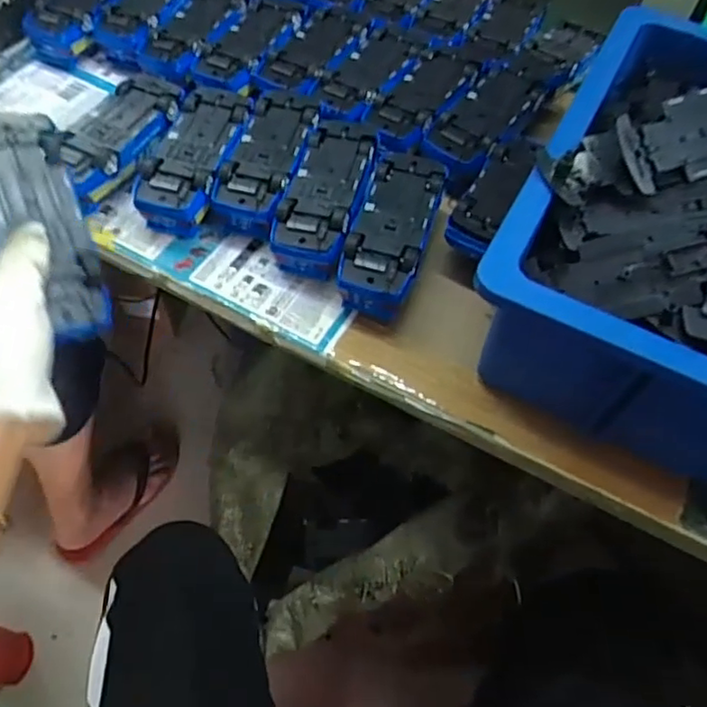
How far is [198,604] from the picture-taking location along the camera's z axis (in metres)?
0.492

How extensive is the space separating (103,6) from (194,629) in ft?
1.780

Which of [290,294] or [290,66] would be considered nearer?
[290,294]

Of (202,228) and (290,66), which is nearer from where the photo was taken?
(202,228)

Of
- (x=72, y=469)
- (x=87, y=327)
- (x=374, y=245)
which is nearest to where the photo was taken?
(x=87, y=327)

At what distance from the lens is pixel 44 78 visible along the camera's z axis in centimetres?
56.0

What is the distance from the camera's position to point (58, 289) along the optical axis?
1.135 feet

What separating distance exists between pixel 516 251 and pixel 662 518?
7.41 inches

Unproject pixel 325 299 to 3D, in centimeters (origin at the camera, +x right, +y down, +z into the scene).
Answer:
(-2.0, -3.8, 43.7)

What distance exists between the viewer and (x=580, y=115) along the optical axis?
0.388 m

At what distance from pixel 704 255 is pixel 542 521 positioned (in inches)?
13.27

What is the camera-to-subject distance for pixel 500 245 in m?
0.327

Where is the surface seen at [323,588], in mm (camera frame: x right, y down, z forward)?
(-30, 236, 619)

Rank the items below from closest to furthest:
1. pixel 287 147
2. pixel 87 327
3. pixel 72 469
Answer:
1. pixel 87 327
2. pixel 287 147
3. pixel 72 469

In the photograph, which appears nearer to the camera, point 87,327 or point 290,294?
point 87,327

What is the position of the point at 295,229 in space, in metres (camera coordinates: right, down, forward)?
(-0.040, -0.085, 0.425)

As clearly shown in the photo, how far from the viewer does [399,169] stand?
0.458 m

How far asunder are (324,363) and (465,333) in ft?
0.329

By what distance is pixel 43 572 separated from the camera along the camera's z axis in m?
0.986

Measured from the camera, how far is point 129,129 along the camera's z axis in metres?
0.469

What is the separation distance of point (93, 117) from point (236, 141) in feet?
0.376

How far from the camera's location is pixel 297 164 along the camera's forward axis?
45.6cm

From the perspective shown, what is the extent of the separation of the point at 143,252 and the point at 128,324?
761 millimetres
